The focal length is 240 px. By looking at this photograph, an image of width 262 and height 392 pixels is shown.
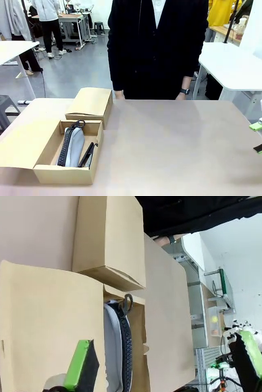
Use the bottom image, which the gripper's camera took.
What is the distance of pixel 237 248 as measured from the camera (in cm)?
328.4

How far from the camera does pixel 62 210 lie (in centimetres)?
49.2

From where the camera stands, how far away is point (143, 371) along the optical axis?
0.574 m

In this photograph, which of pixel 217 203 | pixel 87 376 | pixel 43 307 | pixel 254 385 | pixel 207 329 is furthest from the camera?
pixel 207 329

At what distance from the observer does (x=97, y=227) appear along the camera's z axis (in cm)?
48.7

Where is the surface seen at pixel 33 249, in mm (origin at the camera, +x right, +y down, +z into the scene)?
(-176, -77, 413)

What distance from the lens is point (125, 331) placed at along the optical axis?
0.482 metres

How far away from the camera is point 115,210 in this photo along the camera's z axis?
514 millimetres

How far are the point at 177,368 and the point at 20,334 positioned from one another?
0.796 m

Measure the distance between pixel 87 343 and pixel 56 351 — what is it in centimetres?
22.0

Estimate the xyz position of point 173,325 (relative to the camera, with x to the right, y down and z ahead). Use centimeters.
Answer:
(17.8, 13.1, 101.0)

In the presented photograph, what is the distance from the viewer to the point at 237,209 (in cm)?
77.8

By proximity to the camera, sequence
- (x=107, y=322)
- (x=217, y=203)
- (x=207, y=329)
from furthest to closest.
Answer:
(x=207, y=329) → (x=217, y=203) → (x=107, y=322)

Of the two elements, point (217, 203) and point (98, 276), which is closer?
point (98, 276)

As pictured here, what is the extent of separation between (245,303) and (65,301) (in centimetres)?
319.1

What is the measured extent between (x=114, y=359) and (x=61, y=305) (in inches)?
7.35

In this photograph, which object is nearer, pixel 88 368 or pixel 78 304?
pixel 88 368

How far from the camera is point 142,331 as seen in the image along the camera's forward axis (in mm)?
595

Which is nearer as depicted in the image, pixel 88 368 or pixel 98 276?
pixel 88 368

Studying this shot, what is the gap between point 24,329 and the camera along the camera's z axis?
0.303 metres

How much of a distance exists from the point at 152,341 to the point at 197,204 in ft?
1.613

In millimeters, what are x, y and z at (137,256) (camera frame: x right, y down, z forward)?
(15, -90, 581)

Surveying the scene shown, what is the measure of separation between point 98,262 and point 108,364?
8.08 inches
